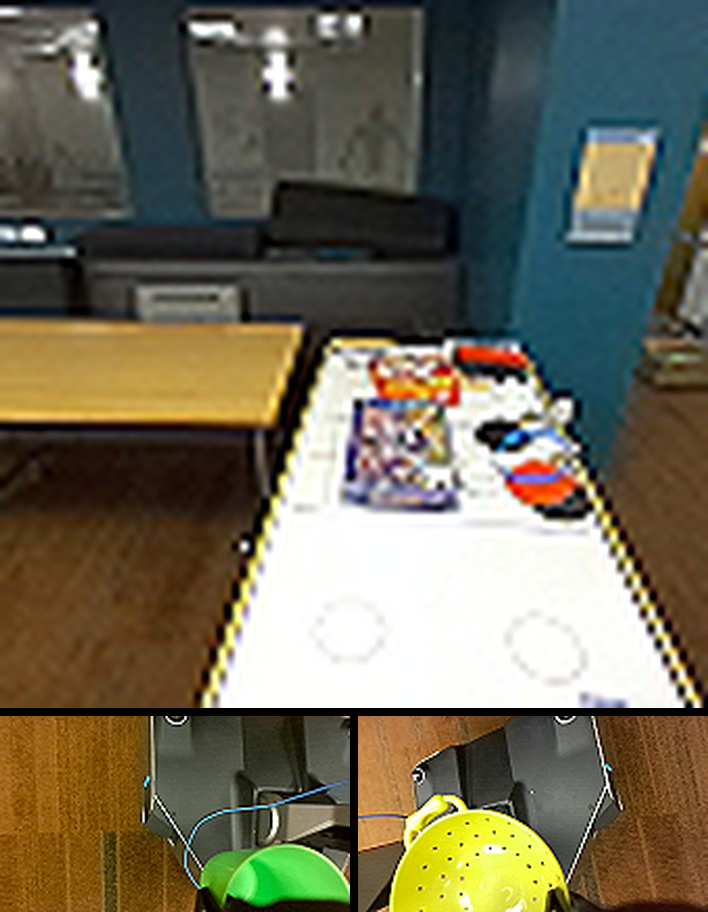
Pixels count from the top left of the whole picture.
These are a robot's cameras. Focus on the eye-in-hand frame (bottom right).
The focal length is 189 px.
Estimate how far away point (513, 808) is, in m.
0.472
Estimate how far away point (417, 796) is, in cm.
65.0
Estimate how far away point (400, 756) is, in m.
1.064
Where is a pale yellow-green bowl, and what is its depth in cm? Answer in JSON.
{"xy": [477, 867], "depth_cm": 15.0}
